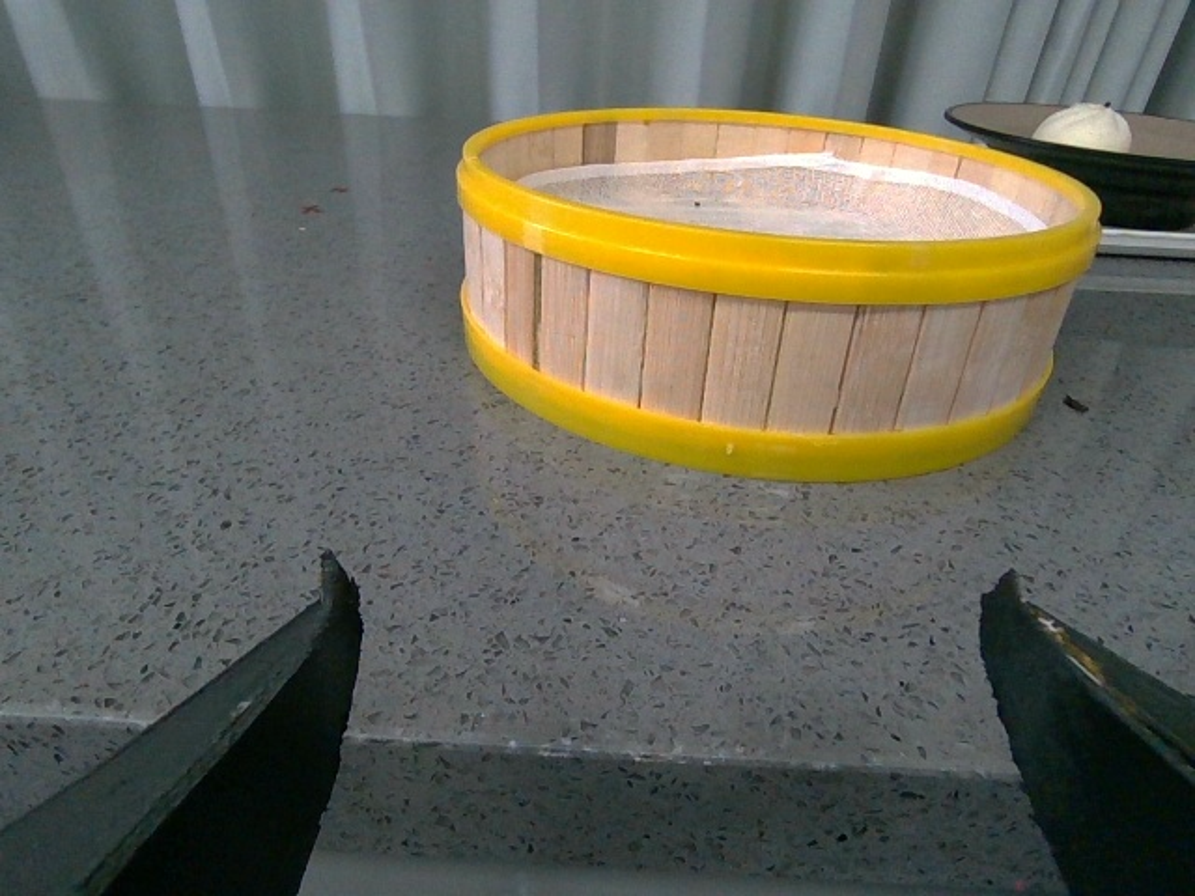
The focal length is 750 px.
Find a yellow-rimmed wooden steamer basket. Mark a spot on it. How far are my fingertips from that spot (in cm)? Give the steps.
Where the fingertips would meet: at (662, 615), depth ~ 10.2 cm
Yellow-rimmed wooden steamer basket: at (740, 353), depth ~ 19.6 cm
Ahead = object depth - fingertip depth = 19.6 - 10.2 = 9.4 cm
Right of the fingertips ~ 2.9 cm
Down from the fingertips ~ -4.9 cm
Distance = sqrt(ahead**2 + right**2 + down**2) = sqrt(9.4**2 + 2.9**2 + (-4.9)**2) = 11.0 cm
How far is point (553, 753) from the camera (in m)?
0.138
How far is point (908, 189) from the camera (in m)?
0.338
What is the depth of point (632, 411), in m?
0.214
